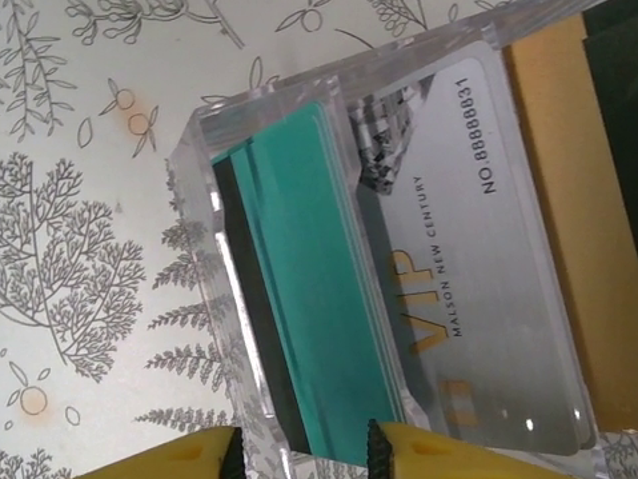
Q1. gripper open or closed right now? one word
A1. Open

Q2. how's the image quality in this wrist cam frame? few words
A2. a bit soft and grainy, dim lighting

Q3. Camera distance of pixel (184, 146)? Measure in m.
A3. approximately 0.159 metres

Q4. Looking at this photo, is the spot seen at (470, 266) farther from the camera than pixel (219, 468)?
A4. yes

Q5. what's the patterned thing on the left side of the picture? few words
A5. white surface with line-drawn plants

